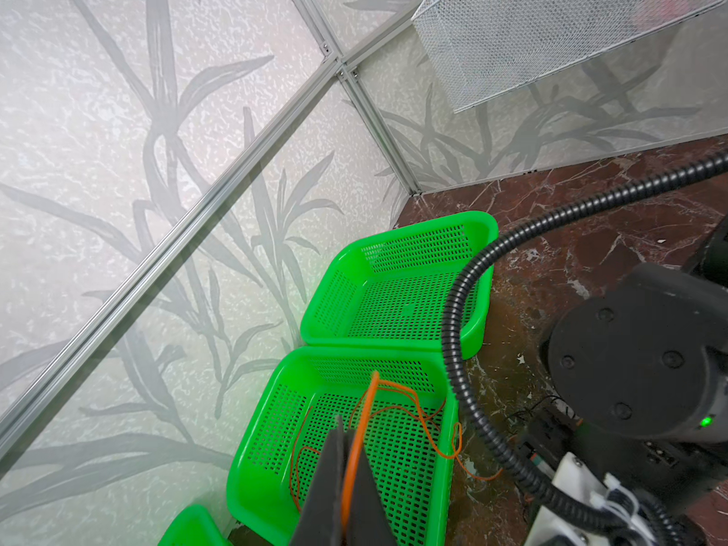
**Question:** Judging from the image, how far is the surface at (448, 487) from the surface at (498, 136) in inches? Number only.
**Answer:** 27.1

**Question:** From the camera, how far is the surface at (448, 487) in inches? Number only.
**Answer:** 12.8

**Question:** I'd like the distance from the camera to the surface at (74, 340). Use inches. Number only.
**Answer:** 15.7

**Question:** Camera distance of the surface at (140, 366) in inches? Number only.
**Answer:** 19.2

